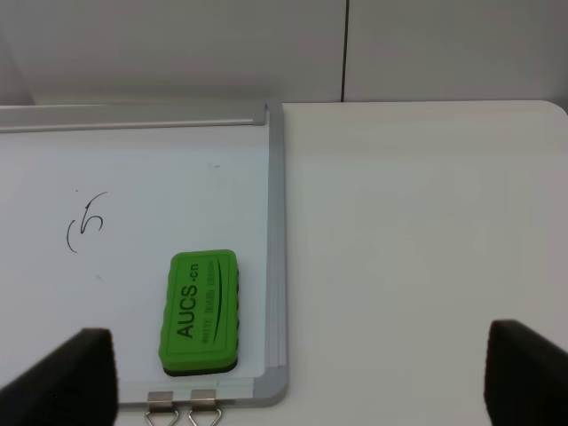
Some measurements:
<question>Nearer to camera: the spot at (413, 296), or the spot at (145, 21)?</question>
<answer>The spot at (413, 296)</answer>
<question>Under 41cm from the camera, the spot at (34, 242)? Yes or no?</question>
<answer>No</answer>
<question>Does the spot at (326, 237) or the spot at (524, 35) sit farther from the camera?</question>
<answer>The spot at (524, 35)</answer>
